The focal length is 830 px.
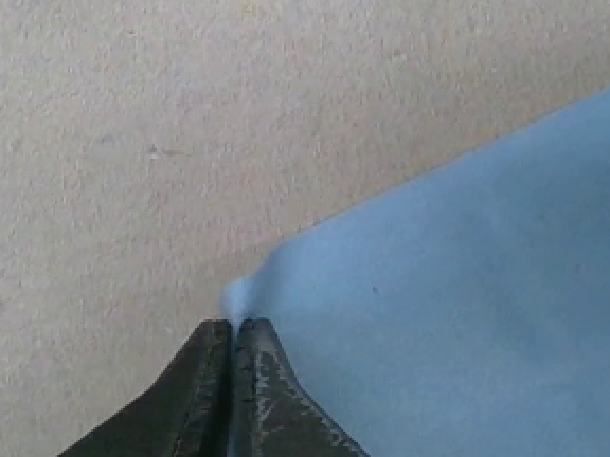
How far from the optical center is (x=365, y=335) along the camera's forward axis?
0.524ft

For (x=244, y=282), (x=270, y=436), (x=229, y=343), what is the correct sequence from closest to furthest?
(x=270, y=436) < (x=229, y=343) < (x=244, y=282)

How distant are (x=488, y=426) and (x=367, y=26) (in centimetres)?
8.2

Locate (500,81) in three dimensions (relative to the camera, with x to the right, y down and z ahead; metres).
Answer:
(0.040, -0.030, 0.167)

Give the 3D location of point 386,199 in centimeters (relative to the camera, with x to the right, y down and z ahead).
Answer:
(1.6, -0.6, 16.2)

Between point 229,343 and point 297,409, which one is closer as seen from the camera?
point 297,409

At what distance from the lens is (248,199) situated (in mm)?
160

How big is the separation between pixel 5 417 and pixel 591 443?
112mm

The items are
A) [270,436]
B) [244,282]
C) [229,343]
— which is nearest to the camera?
[270,436]

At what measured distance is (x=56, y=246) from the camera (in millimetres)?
155

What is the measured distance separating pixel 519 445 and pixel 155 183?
86mm

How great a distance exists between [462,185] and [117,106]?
0.228ft

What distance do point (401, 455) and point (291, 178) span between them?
5.7cm

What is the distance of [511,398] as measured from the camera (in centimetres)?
16.1

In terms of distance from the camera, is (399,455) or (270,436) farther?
(399,455)

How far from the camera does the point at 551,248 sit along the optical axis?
16.5 centimetres

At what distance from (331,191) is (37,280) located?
0.06 metres

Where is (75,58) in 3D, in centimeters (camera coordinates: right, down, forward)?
(-4.5, -3.3, 15.8)

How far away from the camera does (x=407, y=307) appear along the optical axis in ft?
0.53

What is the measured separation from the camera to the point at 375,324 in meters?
0.16

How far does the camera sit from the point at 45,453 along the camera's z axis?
0.15 m

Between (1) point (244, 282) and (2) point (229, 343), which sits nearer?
(2) point (229, 343)

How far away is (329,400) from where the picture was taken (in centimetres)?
15.8
